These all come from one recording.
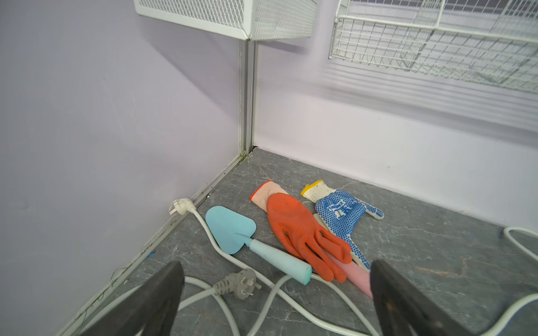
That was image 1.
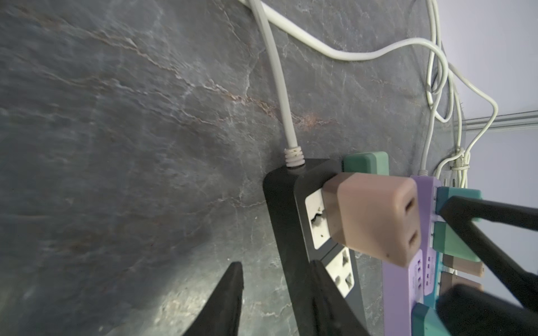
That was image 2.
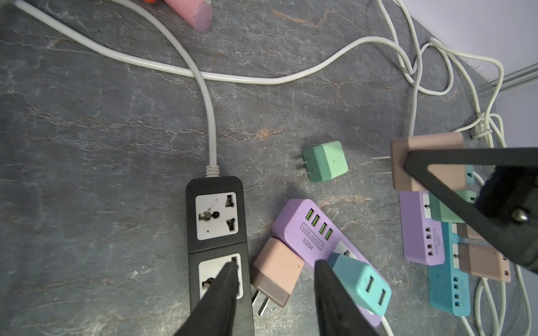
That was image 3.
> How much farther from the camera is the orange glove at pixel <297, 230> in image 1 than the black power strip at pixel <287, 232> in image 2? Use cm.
19.1 cm
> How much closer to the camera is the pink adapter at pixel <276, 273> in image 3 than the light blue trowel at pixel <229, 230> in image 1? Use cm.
14.8 cm
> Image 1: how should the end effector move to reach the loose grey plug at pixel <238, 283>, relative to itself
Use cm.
Left: 4.3 cm, down: 15.5 cm, forward: 9.6 cm
